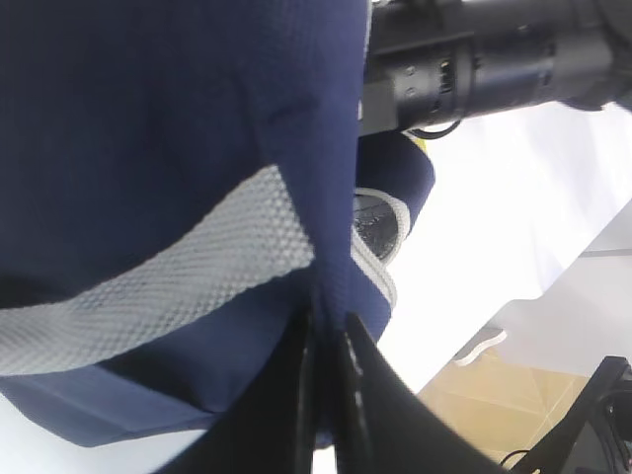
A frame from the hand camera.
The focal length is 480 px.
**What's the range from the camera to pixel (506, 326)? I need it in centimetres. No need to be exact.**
Approx. 145 cm.

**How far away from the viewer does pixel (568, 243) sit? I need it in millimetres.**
Approx. 547 mm.

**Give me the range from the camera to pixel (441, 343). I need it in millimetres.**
Approx. 427 mm.

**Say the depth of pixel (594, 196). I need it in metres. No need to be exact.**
Approx. 0.58 m.

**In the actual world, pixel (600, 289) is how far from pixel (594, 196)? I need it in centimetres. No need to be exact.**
Approx. 59 cm.

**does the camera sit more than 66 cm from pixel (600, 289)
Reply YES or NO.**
YES.

